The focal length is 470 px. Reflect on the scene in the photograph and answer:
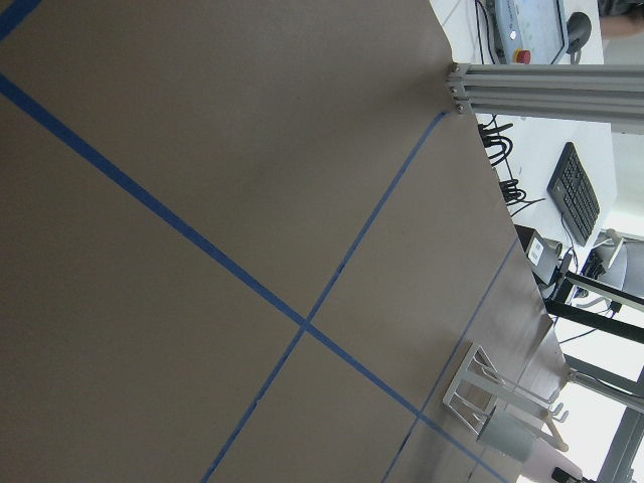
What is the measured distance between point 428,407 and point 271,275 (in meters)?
0.500

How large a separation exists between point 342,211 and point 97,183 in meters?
0.280

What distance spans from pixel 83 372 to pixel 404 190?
431 millimetres

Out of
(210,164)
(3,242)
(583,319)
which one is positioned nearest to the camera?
(3,242)

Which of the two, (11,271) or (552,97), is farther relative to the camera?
(552,97)

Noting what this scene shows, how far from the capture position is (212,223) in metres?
0.437

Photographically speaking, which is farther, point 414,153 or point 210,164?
point 414,153

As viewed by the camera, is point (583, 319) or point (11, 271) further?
point (583, 319)

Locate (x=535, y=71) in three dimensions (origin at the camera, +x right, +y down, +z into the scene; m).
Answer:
(0.253, -0.204, 0.554)

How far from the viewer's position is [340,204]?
0.551m

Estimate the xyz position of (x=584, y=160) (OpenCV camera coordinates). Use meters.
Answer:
(0.767, -0.246, 1.371)

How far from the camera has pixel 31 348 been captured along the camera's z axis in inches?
13.98

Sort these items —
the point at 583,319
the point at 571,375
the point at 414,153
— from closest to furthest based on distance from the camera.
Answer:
the point at 414,153, the point at 583,319, the point at 571,375

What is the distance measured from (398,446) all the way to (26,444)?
60.5 cm

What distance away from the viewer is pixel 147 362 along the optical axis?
42.7cm

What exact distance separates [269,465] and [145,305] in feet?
0.964

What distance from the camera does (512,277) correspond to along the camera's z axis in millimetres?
967

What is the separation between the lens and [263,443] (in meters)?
0.564

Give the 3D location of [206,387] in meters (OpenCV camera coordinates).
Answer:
(-0.119, 0.148, 0.482)

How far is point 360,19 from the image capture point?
49.9cm

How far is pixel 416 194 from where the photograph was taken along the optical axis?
65.2 centimetres

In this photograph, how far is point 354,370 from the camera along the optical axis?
25.91 inches

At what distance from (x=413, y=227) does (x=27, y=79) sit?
492 mm
